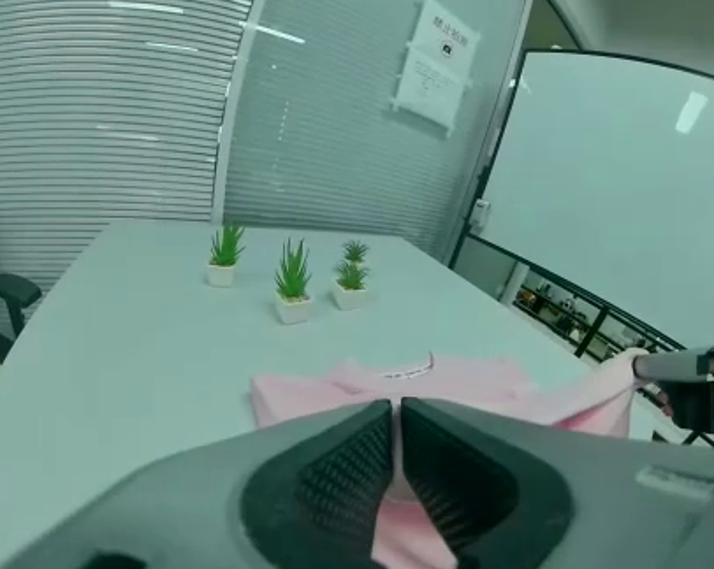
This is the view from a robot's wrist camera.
The estimated depth of the shirt located at (x=422, y=387) from the camera is 13.9 inches.
The estimated depth of pixel (x=568, y=297) from the camera is 72.6 inches.
The estimated depth of pixel (x=496, y=264) from the camera is 71.0 inches.
The estimated depth of pixel (x=208, y=357) from the camera is 13.1 inches.
The estimated depth of pixel (x=350, y=236) from the camera is 37.0 inches.
The estimated depth of pixel (x=568, y=62) from the camera is 25.0 inches.
